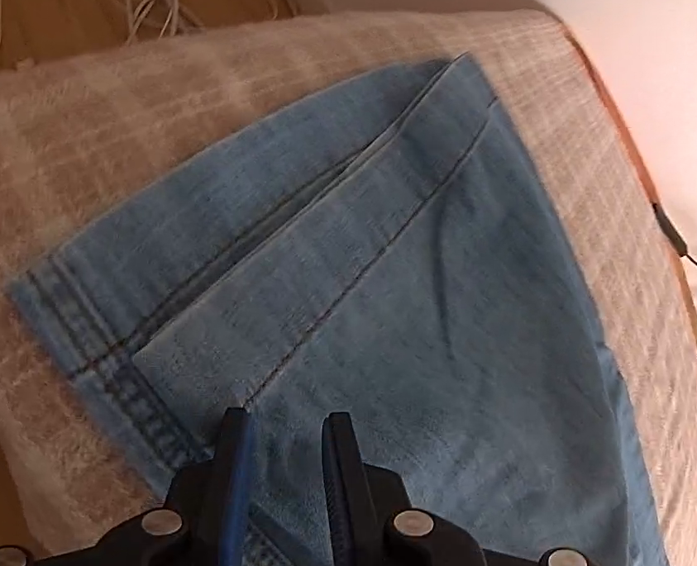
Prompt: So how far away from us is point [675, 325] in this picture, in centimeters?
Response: 45.1 centimeters

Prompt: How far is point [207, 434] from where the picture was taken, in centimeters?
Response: 12.5 centimeters

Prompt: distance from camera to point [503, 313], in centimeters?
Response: 20.9 centimeters

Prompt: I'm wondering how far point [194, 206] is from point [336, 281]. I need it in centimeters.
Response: 5.0 centimeters

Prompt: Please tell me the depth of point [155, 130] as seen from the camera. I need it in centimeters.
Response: 14.5 centimeters

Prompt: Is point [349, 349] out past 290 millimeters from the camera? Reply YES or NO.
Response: NO

